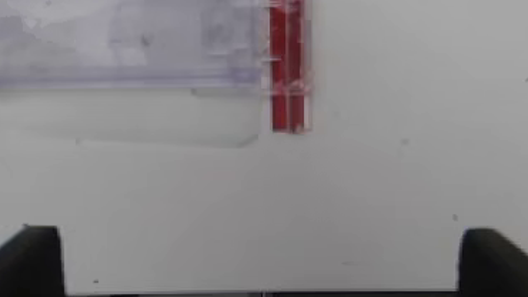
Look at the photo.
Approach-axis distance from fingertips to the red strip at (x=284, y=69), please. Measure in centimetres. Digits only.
10.0
